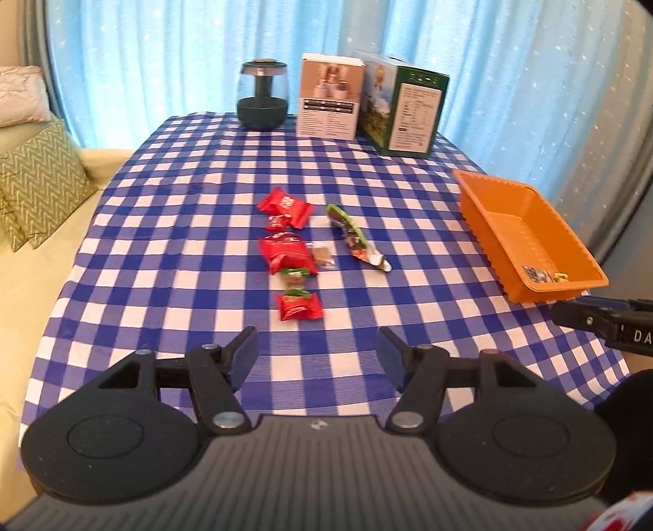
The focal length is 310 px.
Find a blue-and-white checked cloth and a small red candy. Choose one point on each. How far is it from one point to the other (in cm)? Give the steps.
Blue-and-white checked cloth: pixel (168, 273), depth ≈ 33.2 cm
Small red candy: pixel (277, 203), depth ≈ 41.6 cm
Offset across the image ≈ 15.4 cm
Depth offset = 41.6 - 33.2 = 8.4 cm
Total distance = √(offset across the image² + depth offset²) = √(15.4² + 8.4²) = 17.5 cm
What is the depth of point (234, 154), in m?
0.557
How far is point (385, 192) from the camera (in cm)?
51.0
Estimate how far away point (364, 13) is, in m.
0.605
